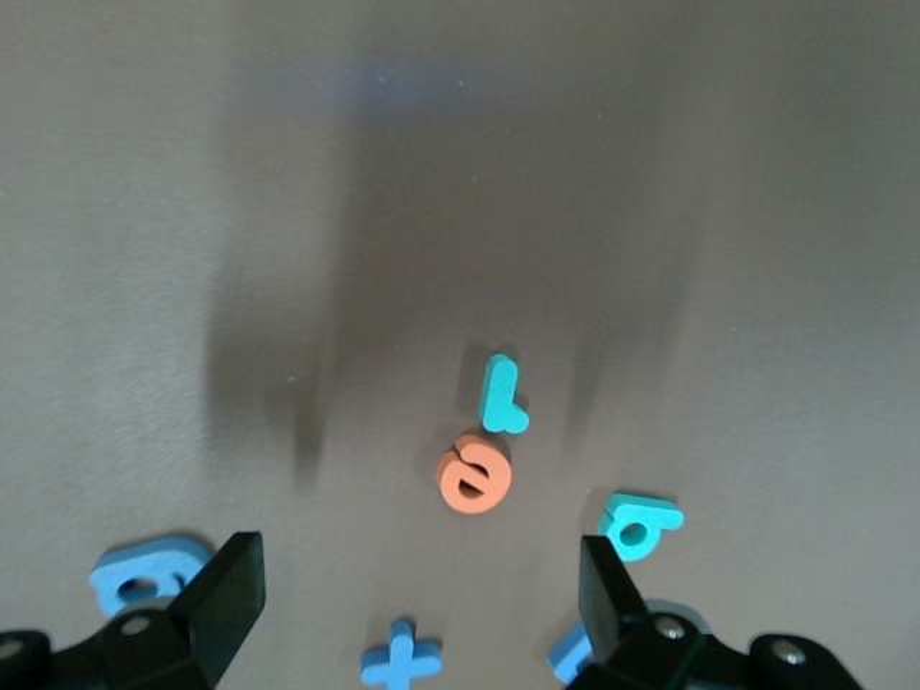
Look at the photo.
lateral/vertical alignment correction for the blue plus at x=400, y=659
Left 1.2 cm / down 6.1 cm.
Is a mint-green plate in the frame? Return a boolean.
False
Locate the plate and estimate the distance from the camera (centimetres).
I don't see the plate anywhere in the frame.
